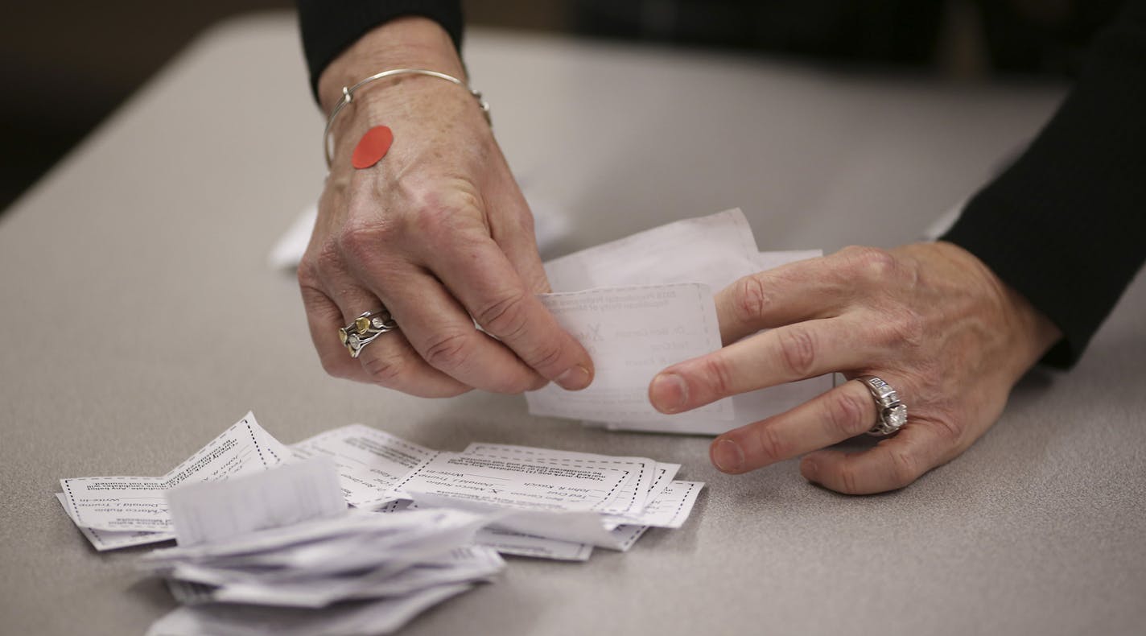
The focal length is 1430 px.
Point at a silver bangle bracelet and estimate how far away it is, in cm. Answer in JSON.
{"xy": [383, 76], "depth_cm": 60.6}
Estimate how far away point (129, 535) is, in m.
0.511
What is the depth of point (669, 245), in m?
0.560
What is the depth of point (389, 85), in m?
0.605
